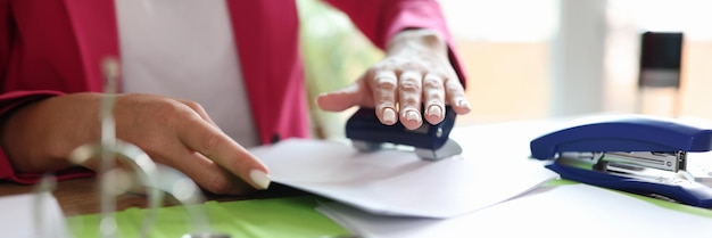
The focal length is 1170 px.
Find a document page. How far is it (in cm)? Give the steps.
Position in the image: (402, 178)
Opposite edges: (251, 150), (554, 175)
Size in pixels = √((554 − 251)² + (175 − 150)²) = 304 px
Physical size ≈ 27.0 cm
Depth = focal length × physical size / size in pixels = 1170 × 27.0 / 304 = 103.9 cm
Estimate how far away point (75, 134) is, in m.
1.049
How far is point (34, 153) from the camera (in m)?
1.076
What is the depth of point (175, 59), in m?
1.331
